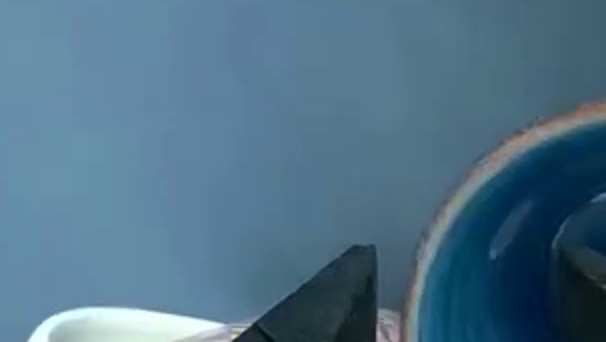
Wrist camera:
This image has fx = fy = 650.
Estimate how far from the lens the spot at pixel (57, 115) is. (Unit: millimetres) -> It's about 328 mm away.
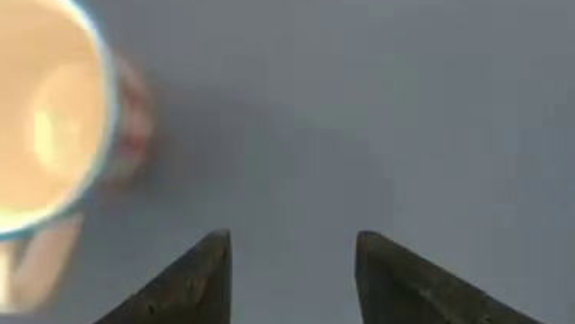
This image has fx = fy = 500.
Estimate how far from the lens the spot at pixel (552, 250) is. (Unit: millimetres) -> It's about 249 mm away.
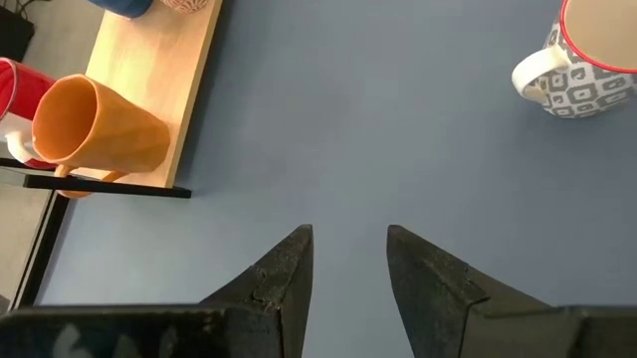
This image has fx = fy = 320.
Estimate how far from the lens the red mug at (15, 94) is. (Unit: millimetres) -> It's about 324 mm away.
